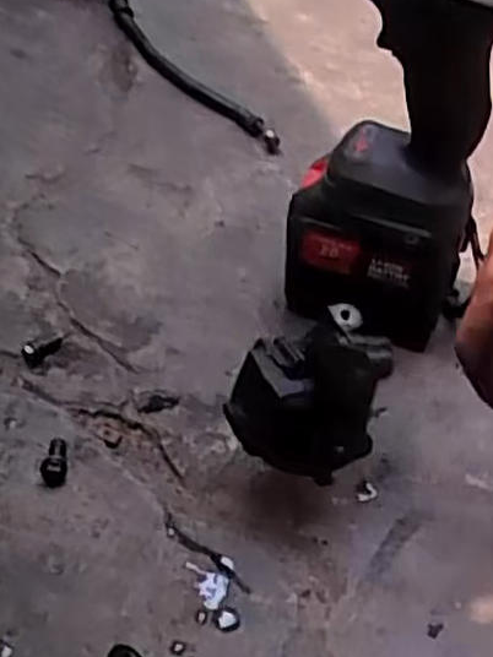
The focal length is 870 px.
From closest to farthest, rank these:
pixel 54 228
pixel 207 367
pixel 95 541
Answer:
pixel 95 541, pixel 207 367, pixel 54 228

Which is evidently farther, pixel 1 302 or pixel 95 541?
pixel 1 302

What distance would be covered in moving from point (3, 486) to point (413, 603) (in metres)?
0.25

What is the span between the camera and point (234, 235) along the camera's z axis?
681mm

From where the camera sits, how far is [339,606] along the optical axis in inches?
18.71

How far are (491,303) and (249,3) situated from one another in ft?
1.98

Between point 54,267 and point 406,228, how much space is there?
0.857ft

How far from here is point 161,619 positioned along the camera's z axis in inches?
18.30

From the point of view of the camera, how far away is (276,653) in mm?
456

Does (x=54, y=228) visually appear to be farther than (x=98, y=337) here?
Yes

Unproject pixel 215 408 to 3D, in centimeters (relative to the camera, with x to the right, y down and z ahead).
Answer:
(-2.0, 5.2, 56.5)

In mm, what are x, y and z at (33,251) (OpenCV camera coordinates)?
(-155, -55, 653)

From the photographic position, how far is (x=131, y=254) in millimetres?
655

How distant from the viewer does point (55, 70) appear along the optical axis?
0.80 metres

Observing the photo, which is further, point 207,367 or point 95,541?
point 207,367

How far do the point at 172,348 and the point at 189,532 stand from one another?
0.470 feet

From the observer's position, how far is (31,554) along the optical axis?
0.49 m

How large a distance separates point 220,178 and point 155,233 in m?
0.09

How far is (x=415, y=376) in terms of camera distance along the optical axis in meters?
0.59

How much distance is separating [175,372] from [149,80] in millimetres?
332

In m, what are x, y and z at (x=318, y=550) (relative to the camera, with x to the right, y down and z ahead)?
(0.042, 0.130, 0.500)

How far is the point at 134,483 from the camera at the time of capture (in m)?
0.52

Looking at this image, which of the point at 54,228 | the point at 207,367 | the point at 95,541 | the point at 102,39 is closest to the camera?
the point at 95,541
